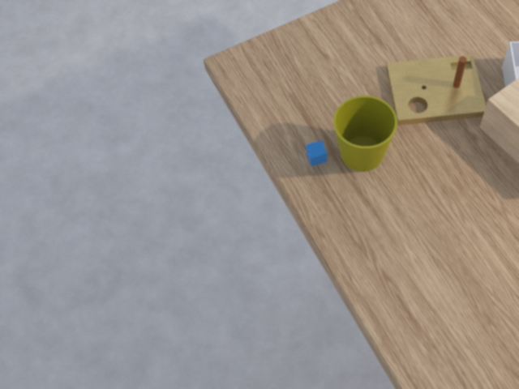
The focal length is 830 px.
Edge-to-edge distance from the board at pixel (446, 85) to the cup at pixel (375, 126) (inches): 1.4
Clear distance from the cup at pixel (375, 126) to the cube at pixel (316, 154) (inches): 0.7
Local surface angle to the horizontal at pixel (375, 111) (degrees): 81
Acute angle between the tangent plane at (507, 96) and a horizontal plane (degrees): 0
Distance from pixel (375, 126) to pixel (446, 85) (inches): 5.2
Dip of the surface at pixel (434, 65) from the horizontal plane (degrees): 0
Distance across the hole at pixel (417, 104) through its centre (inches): 1.1
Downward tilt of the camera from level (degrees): 61
